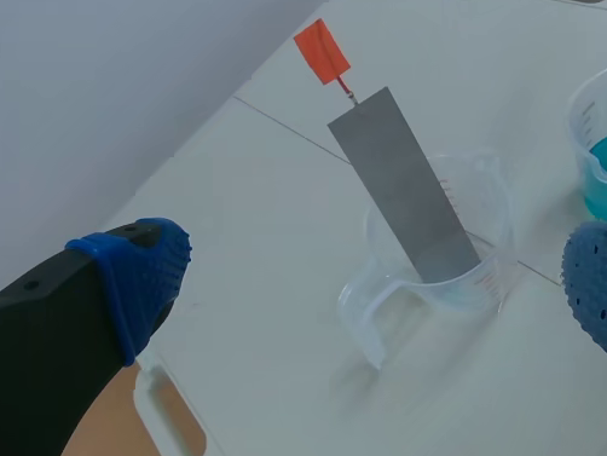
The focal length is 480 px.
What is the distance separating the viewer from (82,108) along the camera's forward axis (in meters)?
0.650

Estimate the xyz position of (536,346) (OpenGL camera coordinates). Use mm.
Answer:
(154, -78, -304)

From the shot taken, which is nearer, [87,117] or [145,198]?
[145,198]

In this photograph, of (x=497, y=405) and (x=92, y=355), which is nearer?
(x=92, y=355)

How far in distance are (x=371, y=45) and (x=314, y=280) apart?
11.59 inches

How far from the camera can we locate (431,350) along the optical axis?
33.6cm

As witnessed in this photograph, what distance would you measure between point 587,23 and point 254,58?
493 mm

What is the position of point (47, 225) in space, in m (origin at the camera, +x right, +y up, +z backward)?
(-0.363, 0.003, -0.697)

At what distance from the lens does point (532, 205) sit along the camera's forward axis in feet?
1.165

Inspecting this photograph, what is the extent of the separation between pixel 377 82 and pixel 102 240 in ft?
1.505

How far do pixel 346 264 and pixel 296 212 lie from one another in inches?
3.35

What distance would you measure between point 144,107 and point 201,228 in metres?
0.280

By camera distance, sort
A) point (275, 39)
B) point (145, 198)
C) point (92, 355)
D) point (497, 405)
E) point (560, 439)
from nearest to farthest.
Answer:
point (92, 355) < point (560, 439) < point (497, 405) < point (145, 198) < point (275, 39)

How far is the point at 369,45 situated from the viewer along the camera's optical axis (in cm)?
54.4

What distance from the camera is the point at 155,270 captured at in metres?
0.103

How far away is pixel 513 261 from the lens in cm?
33.9

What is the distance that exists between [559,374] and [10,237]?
687 millimetres

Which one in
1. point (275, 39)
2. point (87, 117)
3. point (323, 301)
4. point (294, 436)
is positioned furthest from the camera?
point (275, 39)

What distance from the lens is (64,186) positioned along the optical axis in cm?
68.5

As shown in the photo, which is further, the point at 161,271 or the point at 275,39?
the point at 275,39

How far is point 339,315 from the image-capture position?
1.266 ft

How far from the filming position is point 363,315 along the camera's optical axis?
29.8 cm

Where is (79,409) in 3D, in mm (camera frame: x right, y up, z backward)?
(-38, -31, -84)
